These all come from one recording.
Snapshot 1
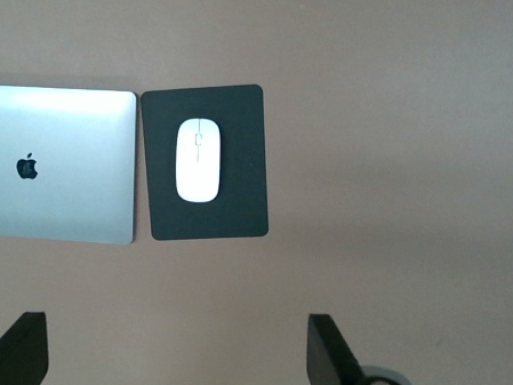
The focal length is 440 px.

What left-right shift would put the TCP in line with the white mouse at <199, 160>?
Right by 0.1 in
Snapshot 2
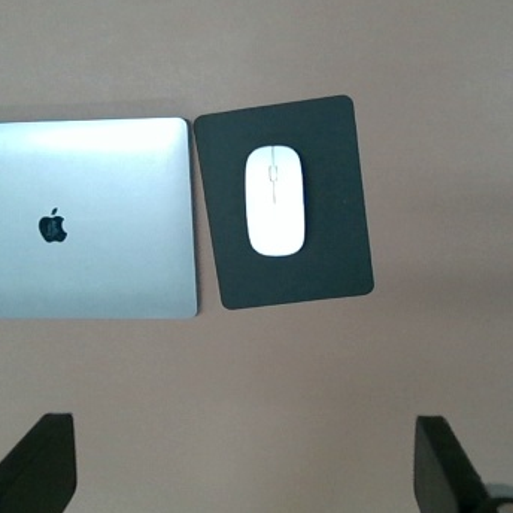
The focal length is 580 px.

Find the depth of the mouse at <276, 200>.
22.8 in
